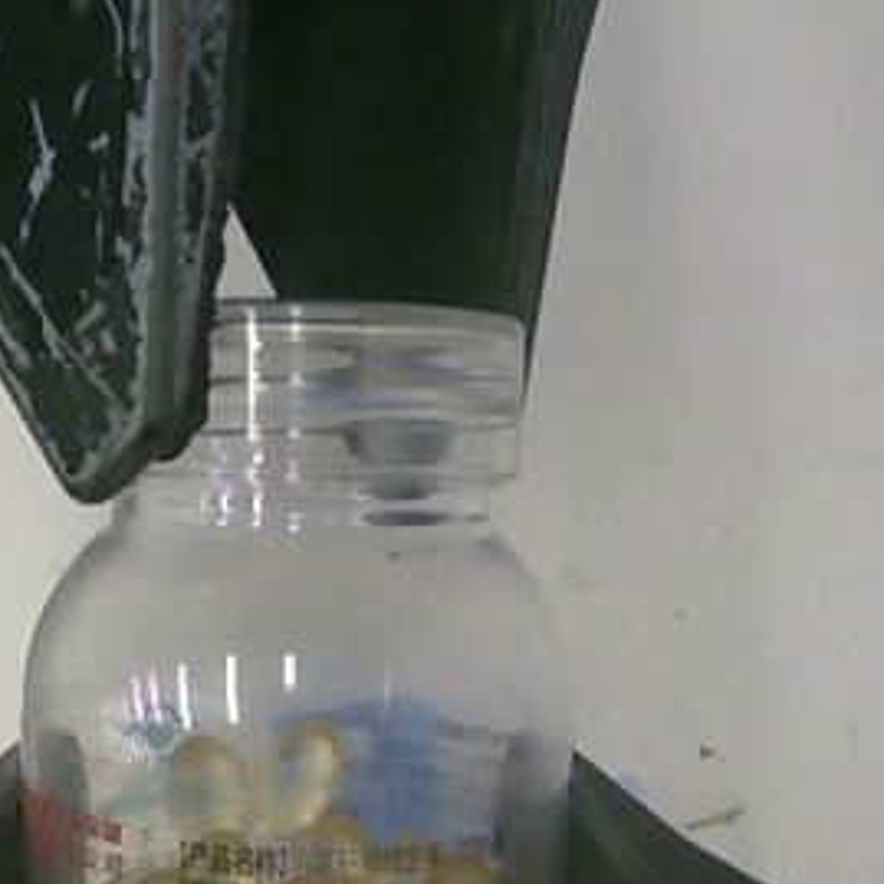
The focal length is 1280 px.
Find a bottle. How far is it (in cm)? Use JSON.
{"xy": [294, 704], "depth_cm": 10.2}
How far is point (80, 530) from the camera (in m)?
0.33
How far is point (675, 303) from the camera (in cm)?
35.1
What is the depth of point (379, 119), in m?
0.13
